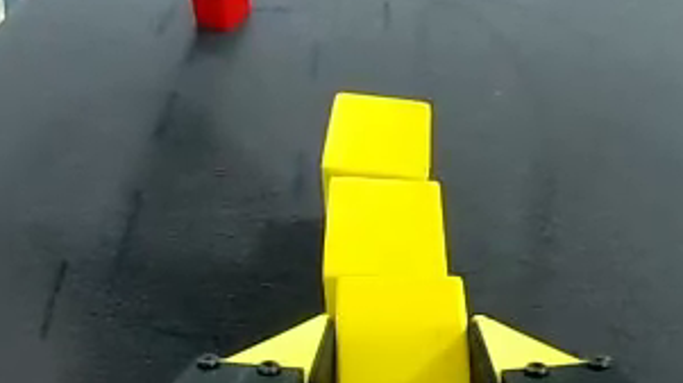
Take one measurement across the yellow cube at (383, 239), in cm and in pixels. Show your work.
Actual size ≈ 3.1 cm
Opposite edges: (324, 245), (444, 234)
Apparent size = √((444 - 324)² + (245 - 234)²) = 121 px
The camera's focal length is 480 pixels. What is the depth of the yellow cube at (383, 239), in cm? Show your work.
Depth = focal length · actual size / apparent size = 480 · 3.1 / 121 = 12.3 cm
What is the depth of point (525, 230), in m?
0.23
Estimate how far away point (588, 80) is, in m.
0.31
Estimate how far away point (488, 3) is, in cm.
36.5
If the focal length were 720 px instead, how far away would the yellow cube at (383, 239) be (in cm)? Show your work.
Depth = focal length · actual size / apparent size = 720 · 3.1 / 121 = 18.4 cm
